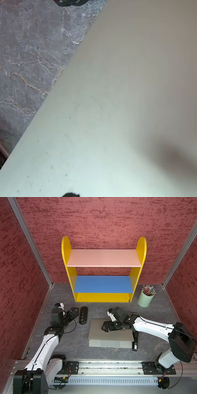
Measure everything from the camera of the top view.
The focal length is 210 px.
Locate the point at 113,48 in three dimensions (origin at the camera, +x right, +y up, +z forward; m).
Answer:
(0.012, 0.036, 0.165)

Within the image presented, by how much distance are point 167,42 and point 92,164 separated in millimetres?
98

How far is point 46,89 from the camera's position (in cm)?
30.8

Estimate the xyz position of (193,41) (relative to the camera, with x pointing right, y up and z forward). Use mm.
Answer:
(62, 36, 126)

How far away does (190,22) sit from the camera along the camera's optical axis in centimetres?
13.0

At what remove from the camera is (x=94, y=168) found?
0.159 m

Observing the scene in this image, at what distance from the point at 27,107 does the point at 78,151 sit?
0.196 metres

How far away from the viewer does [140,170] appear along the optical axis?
0.137 m

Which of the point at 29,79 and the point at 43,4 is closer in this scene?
the point at 43,4

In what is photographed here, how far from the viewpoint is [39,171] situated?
0.649 feet

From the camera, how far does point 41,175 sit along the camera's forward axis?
0.195 metres

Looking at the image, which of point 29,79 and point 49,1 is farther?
point 29,79

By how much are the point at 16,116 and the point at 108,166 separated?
10.05 inches

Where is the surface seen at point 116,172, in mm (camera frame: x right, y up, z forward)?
(13, -47, 148)

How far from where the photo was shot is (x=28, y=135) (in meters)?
0.215

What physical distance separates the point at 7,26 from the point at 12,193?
24.1 centimetres

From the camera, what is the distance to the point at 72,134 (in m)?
0.176

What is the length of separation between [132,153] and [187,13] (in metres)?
0.099

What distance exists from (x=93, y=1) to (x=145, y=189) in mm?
180

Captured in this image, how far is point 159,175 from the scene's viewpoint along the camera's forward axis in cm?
12.9
